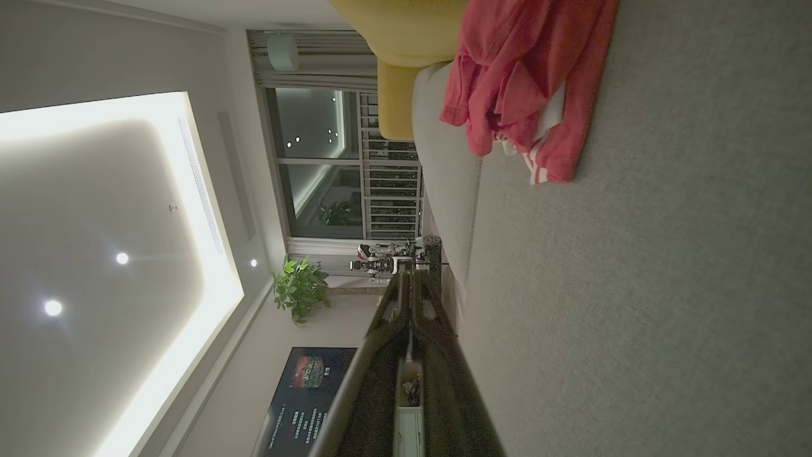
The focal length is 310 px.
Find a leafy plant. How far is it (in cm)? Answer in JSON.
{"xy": [300, 284], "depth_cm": 381.4}
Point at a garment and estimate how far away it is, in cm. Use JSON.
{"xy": [525, 37], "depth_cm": 17.2}
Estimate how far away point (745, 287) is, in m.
0.111
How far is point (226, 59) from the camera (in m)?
3.147
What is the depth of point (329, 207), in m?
4.496
